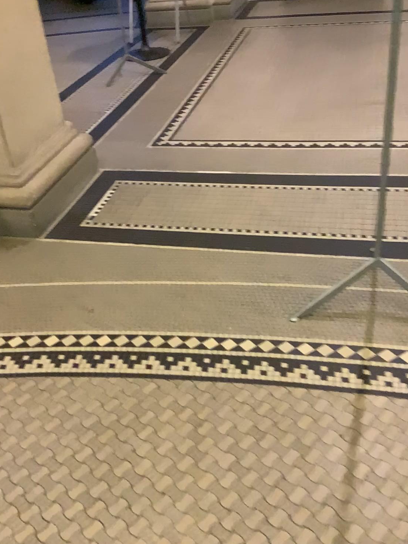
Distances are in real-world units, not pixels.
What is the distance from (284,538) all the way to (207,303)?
927 mm

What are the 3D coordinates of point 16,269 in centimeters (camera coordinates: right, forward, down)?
(-78, 244, -1)

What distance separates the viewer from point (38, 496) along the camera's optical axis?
1.52 metres

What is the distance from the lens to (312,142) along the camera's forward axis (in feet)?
10.7

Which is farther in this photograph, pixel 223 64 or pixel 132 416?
pixel 223 64

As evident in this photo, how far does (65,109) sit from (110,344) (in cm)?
258

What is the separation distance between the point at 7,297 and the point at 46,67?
1181 mm

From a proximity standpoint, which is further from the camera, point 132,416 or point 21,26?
point 21,26

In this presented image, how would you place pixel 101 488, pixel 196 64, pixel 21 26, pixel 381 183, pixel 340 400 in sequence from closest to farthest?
pixel 101 488, pixel 340 400, pixel 21 26, pixel 381 183, pixel 196 64

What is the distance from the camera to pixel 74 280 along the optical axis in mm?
2329

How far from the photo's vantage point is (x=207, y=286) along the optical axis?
87.3 inches

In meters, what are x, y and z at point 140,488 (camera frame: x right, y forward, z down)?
(-0.16, 1.51, 0.55)

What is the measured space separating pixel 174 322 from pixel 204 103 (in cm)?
235

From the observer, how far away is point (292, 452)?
157 centimetres

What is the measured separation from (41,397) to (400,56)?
3974 mm

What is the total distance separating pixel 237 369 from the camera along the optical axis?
1.84 metres

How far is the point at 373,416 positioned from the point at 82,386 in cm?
87

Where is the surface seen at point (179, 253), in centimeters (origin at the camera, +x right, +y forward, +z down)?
(-10, 243, -8)

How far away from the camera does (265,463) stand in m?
1.54

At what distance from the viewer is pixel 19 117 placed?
8.43ft

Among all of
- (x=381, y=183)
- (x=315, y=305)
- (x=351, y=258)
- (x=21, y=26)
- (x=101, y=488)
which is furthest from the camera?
(x=381, y=183)

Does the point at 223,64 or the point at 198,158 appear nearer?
the point at 198,158

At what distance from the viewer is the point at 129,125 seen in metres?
3.73
